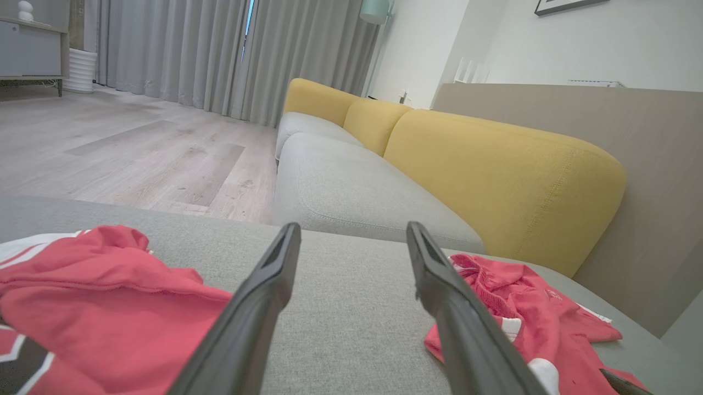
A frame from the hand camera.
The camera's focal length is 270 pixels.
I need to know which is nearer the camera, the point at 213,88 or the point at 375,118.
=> The point at 375,118
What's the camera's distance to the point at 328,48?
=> 10.5 ft
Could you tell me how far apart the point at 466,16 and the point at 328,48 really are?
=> 6.4 ft
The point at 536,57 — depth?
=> 4.7 ft
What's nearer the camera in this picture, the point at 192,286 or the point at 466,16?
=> The point at 192,286
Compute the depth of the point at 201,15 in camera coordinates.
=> 9.1 ft
